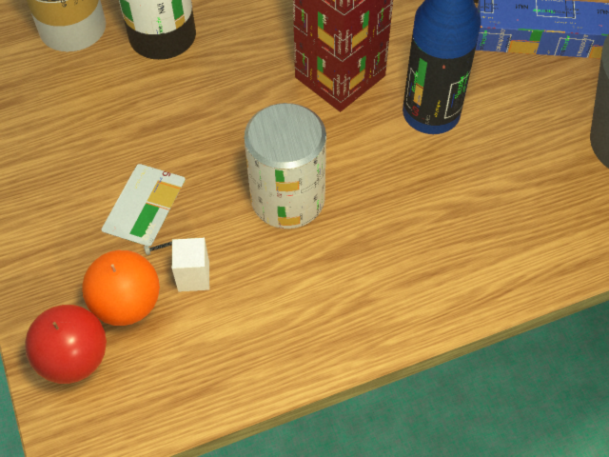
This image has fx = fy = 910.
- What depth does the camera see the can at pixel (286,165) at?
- 79.9 cm.
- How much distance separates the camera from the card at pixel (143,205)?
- 90.6 cm.
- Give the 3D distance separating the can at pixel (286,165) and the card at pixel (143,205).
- 18.4 cm.
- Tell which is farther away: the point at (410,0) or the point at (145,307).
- The point at (410,0).
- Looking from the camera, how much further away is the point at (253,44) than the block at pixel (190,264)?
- 19.9 cm.
